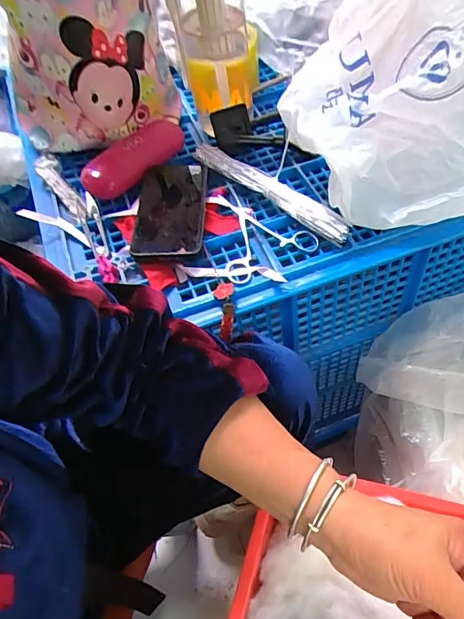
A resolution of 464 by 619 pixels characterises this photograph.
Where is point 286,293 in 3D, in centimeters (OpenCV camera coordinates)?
(6.2, -1.2, 46.5)

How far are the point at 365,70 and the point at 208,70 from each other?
0.702ft

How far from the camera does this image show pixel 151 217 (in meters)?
0.716

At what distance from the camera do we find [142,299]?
1.179 feet

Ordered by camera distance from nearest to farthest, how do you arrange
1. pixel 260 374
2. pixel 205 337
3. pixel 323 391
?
pixel 260 374
pixel 205 337
pixel 323 391

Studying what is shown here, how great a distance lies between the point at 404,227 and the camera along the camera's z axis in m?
0.483

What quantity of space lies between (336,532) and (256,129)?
553 millimetres

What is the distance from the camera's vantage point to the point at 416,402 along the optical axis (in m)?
0.511

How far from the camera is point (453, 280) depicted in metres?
0.570

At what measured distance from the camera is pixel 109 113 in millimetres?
594

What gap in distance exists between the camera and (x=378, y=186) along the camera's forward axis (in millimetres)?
482

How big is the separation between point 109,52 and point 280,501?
0.519 m

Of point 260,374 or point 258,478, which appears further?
point 260,374

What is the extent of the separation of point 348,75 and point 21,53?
35.9cm

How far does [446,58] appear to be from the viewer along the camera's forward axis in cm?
43.4

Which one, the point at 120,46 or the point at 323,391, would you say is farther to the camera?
the point at 323,391

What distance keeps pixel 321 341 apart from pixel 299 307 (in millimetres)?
89

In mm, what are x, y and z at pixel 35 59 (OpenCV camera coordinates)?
(-205, -258, 557)

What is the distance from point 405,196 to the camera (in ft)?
1.611

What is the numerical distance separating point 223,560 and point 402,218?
0.675 metres

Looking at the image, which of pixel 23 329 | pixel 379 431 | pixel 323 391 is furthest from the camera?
pixel 323 391

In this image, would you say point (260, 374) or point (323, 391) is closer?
point (260, 374)

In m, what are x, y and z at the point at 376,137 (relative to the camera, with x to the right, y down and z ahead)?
(0.160, -0.178, 0.487)
